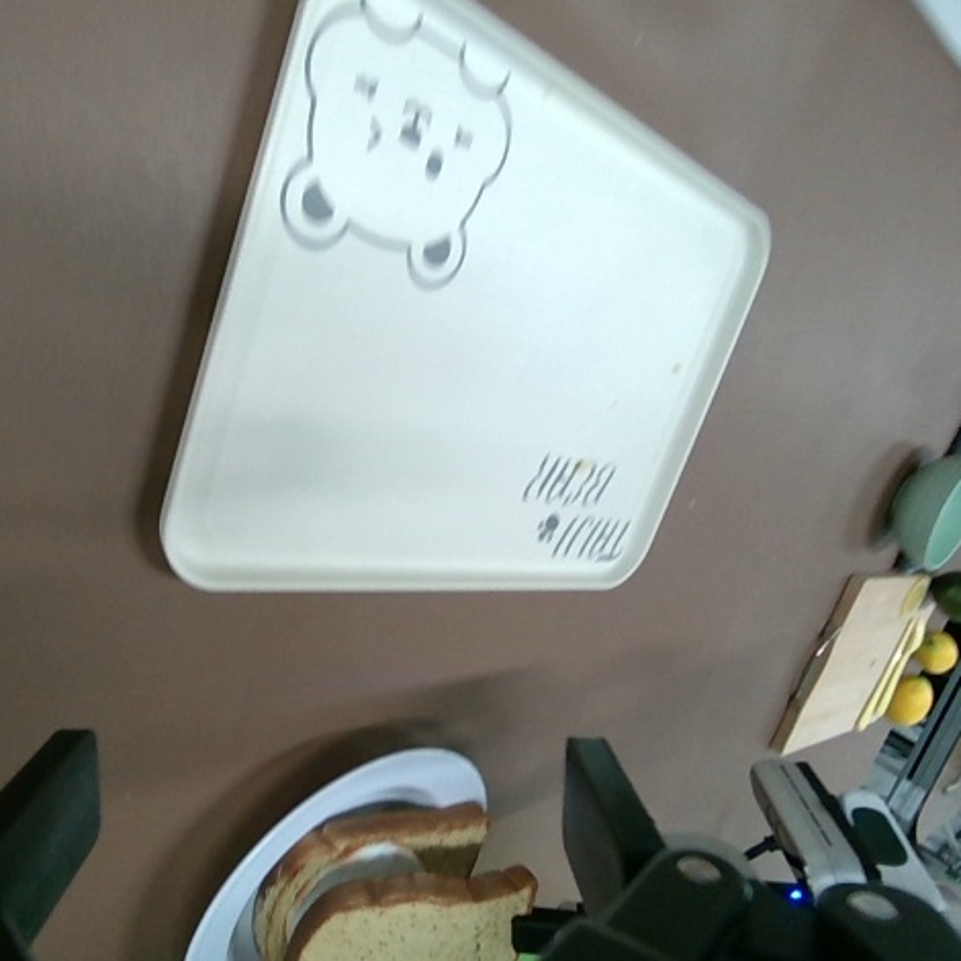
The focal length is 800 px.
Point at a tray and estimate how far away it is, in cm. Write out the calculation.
Pixel: (459, 367)
Endpoints: (408, 590), (552, 61)
Span in pixels = √((552 - 408)² + (590 - 61)²) = 548 px
True span ≈ 27.7 cm
Depth = focal length × true span / span in pixels = 800 × 27.7 / 548 = 40.4 cm
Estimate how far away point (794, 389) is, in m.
0.65
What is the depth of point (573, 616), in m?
0.57
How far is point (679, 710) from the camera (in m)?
0.74
